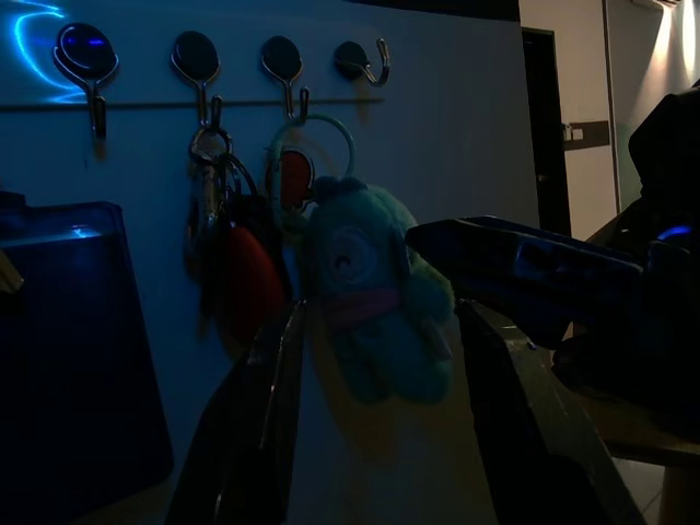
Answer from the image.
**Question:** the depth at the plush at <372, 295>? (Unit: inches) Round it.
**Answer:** About 7 inches.

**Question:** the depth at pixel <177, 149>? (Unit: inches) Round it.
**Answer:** About 7 inches.

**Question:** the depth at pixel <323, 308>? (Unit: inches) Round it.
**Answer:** About 7 inches.

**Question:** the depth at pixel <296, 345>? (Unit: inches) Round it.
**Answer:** About 4 inches.

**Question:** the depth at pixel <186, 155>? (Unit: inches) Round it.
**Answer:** About 7 inches.

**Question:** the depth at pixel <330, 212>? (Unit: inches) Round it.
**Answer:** About 7 inches.

